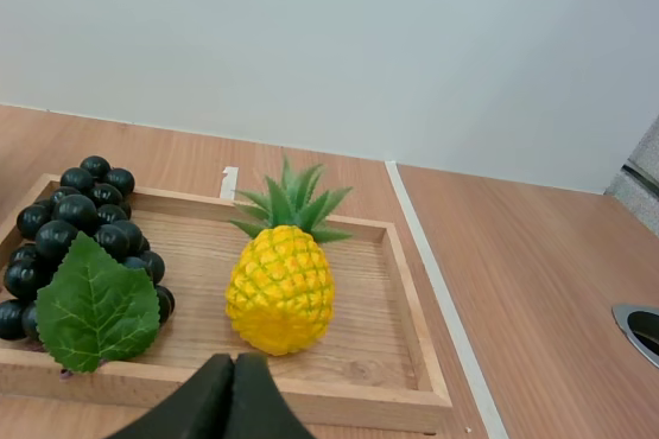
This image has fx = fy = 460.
grip width for the leaf (centimetres): 5.3
Distance (the leaf at [99, 305], the table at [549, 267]) (centimetres): 35.6
farther object (the table | the leaf): table
